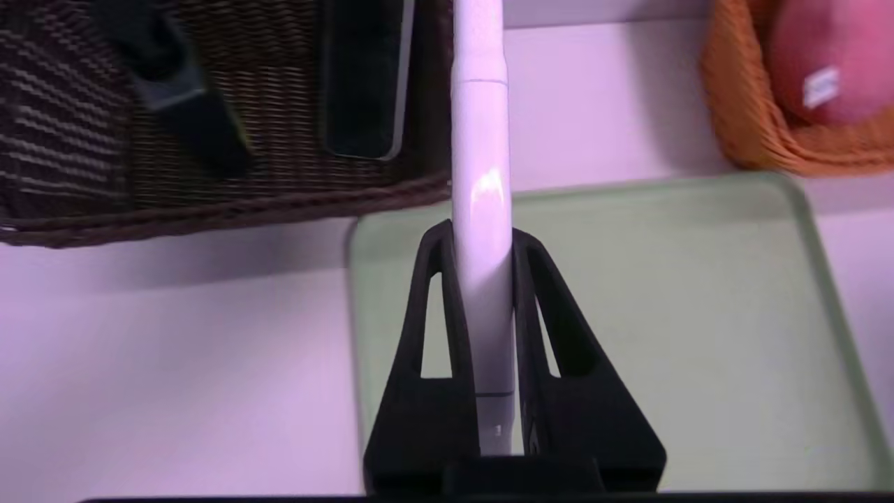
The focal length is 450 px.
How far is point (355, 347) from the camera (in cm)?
34.0
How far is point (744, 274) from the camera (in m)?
0.37
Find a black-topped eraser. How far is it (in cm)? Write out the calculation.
Position in the image: (198, 117)
Endpoints: (144, 104), (201, 68)
Apparent span = √((201 - 144)² + (104 - 68)²) = 67 px
Real span ≈ 3.9 cm
Depth = focal length · real span / apparent span = 450 · 3.9 / 67 = 26.2 cm
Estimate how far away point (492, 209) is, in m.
0.10
